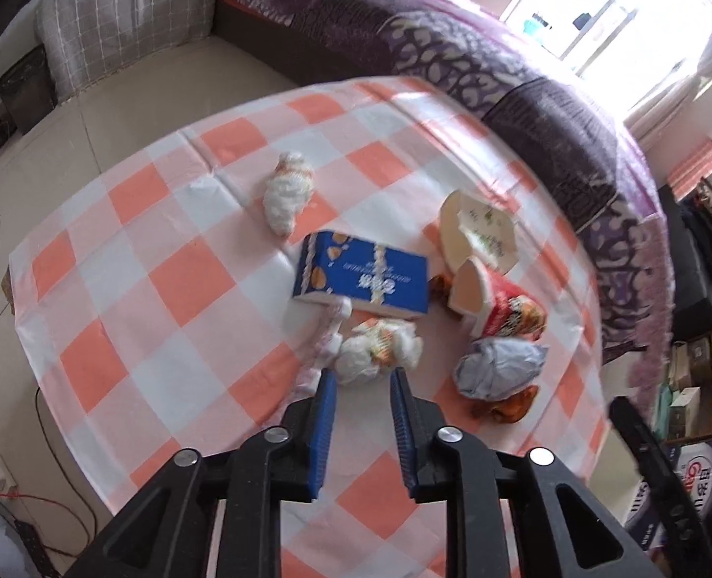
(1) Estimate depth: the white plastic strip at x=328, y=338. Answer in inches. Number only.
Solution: 8.4
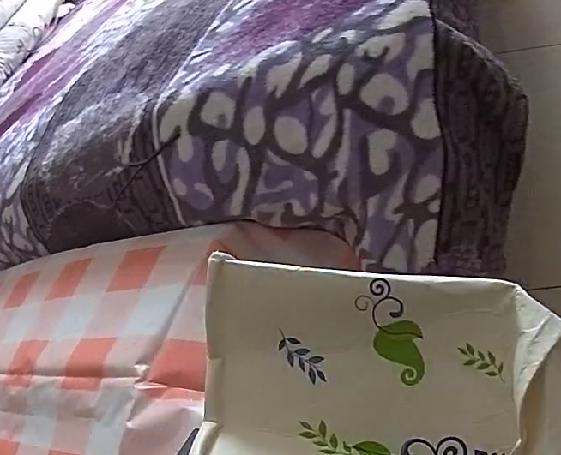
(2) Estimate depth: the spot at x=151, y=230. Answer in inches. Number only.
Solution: 22.9
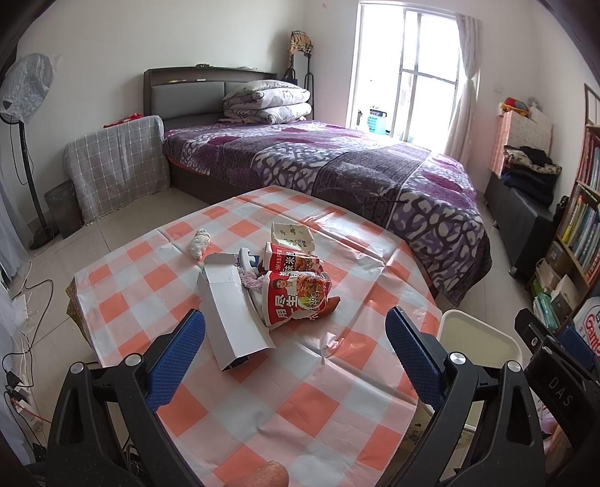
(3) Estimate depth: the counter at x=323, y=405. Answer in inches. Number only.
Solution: 9.0
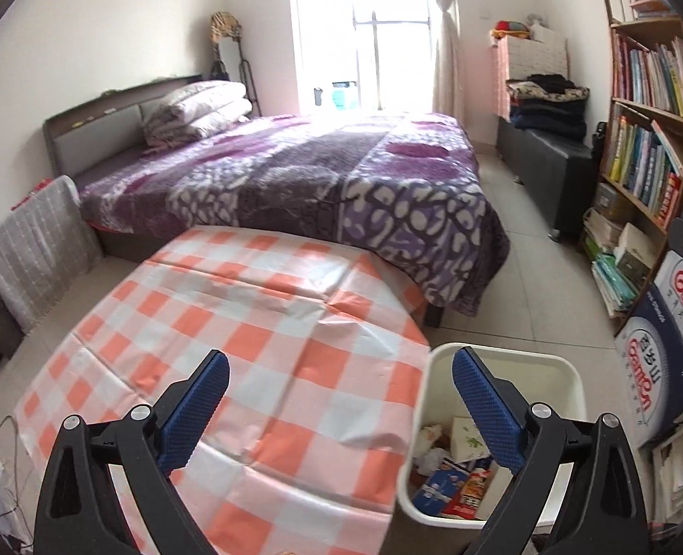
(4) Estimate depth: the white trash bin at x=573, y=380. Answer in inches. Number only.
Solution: 10.2
